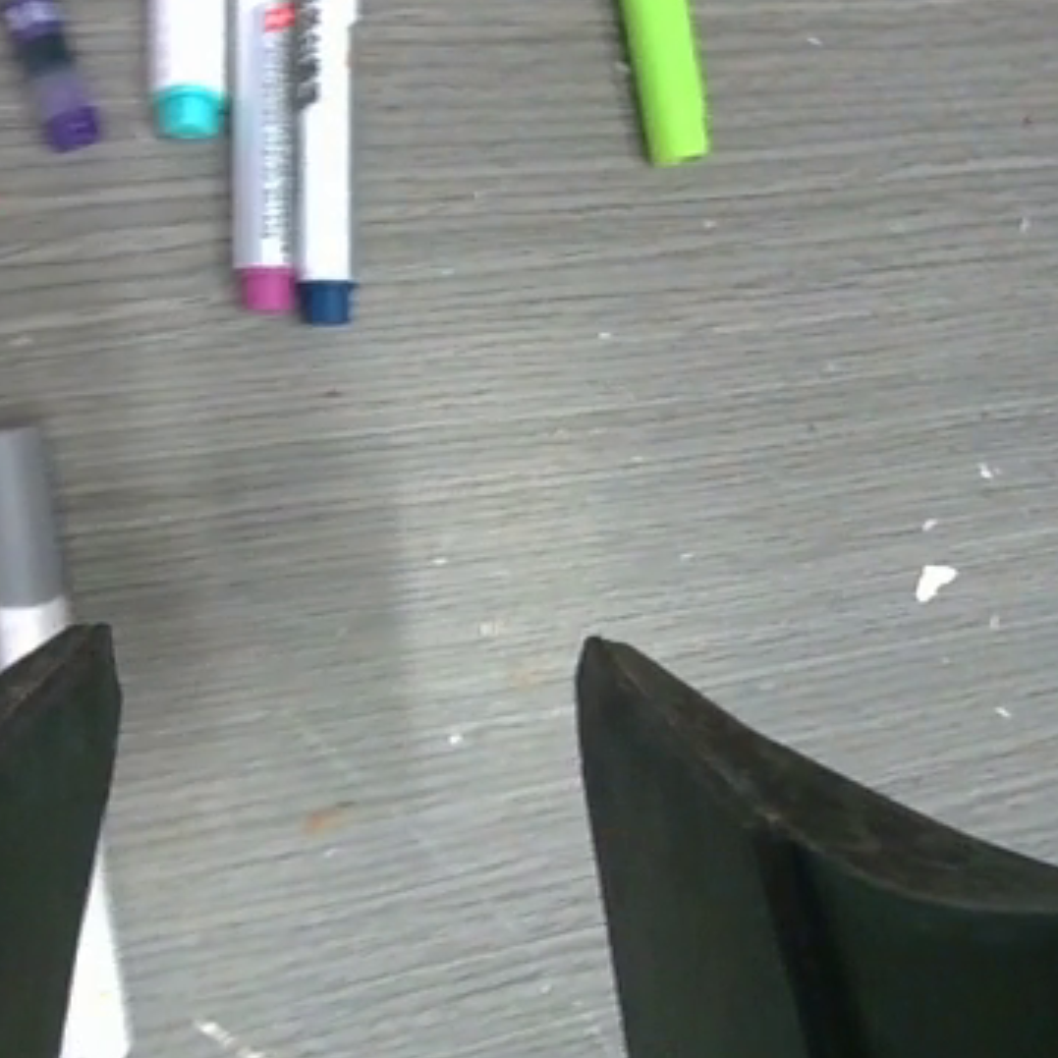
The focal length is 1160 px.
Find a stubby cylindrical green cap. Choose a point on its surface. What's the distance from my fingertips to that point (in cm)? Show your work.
Where the fingertips would meet: at (342, 656), depth: about 14.9 cm
Stubby cylindrical green cap: at (664, 48), depth: about 22.0 cm
Ahead = object depth - fingertip depth = 22.0 - 14.9 = 7.1 cm
Right of the fingertips: about 6.0 cm
Down from the fingertips: about -10.8 cm
Total distance = sqrt(ahead^2 + right^2 + down^2) = sqrt(7.1^2 + 6.0^2 + (-10.8)^2) = 14.2 cm
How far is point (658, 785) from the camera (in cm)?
10.8
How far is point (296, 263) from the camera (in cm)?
20.7
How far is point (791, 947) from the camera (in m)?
0.075
